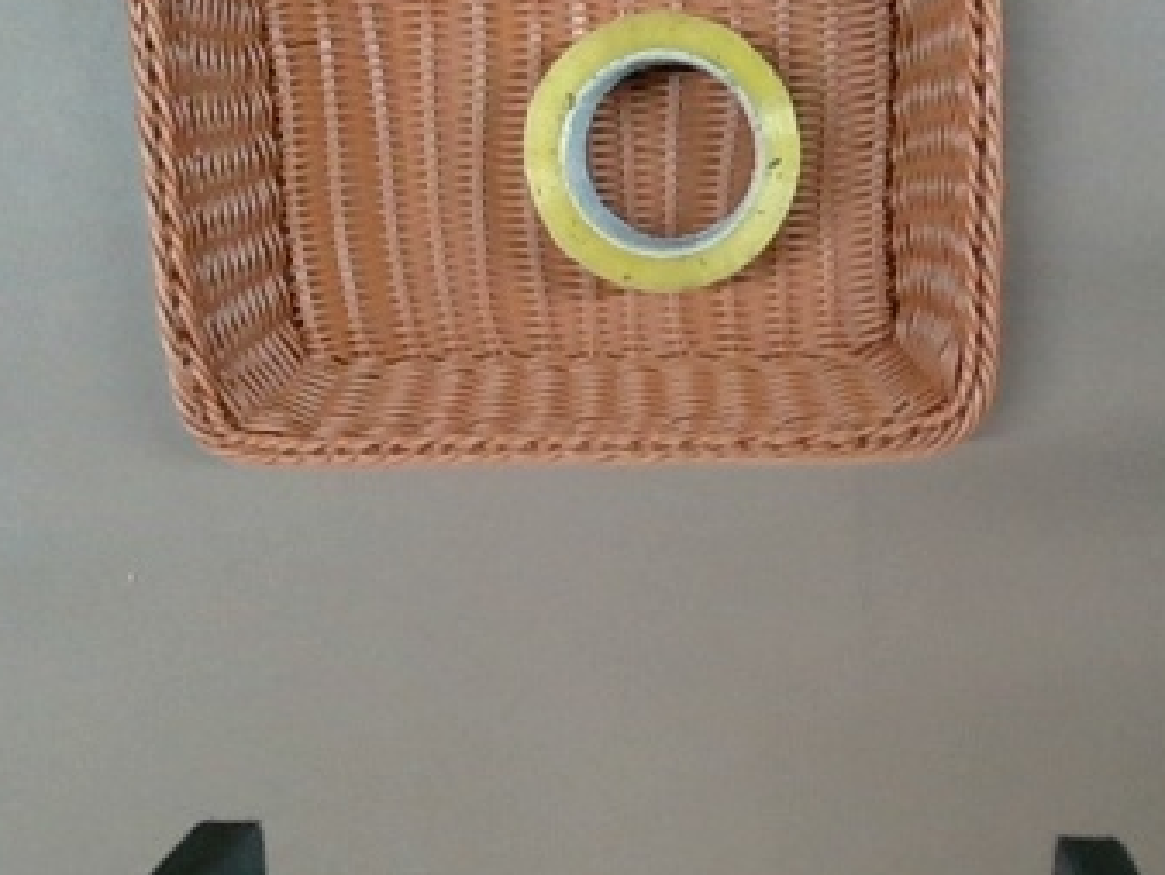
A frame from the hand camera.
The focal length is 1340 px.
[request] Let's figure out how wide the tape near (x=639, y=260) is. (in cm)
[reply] 11.0
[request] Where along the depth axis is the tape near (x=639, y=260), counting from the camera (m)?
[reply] 0.550
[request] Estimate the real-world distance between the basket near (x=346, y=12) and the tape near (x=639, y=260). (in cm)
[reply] 17.5
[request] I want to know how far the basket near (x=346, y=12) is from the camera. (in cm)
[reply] 58.1
